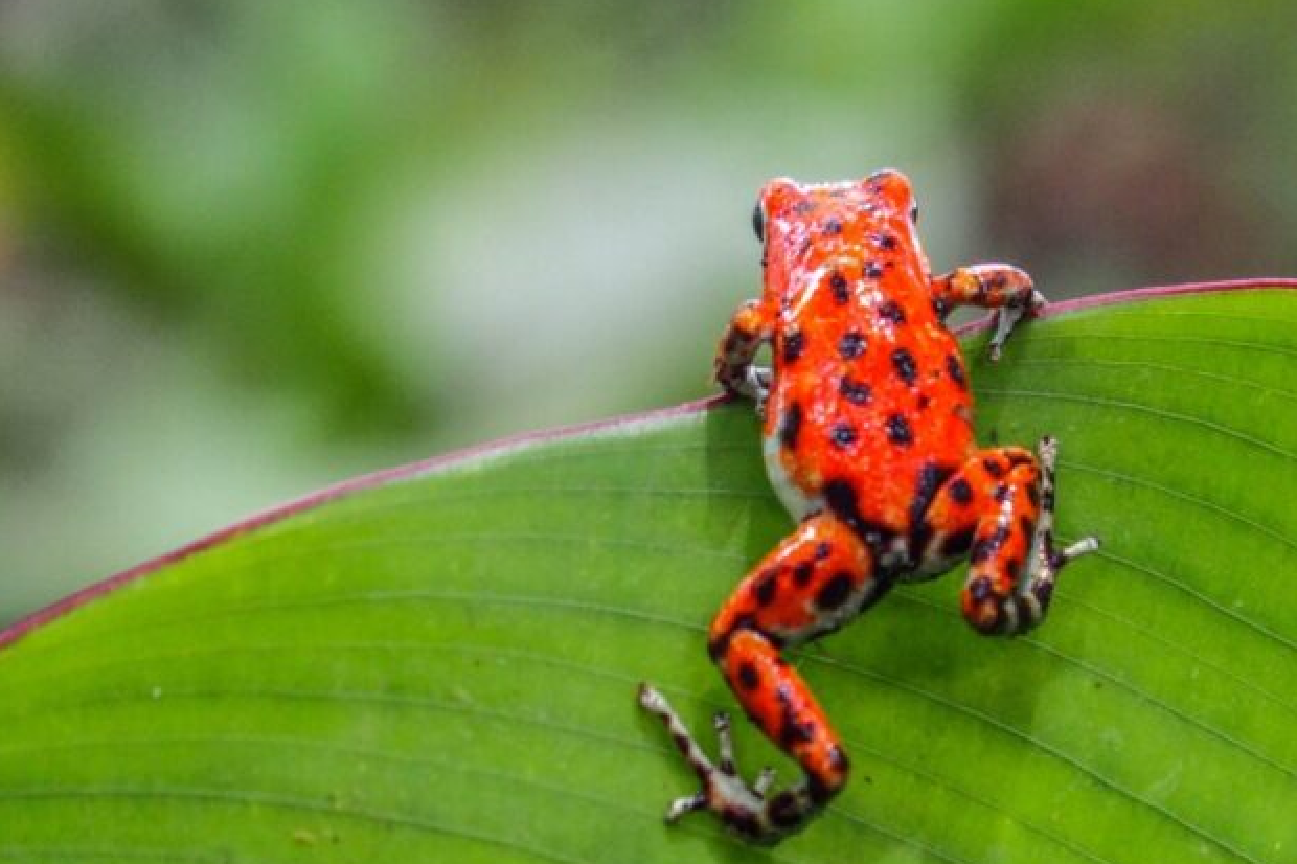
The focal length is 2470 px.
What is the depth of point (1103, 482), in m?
0.112
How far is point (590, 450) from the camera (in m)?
0.108
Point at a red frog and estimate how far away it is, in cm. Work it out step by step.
Position in the image: (858, 471)
Endpoints: (795, 829), (908, 183)
Size in the image = √((908 - 795)² + (829 - 183)²) = 656 px
Physical size ≈ 3.3 cm
Distance = focal length · physical size / size in the image = 2470 · 3.3 / 656 = 12.4 cm
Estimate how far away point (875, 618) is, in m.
0.117
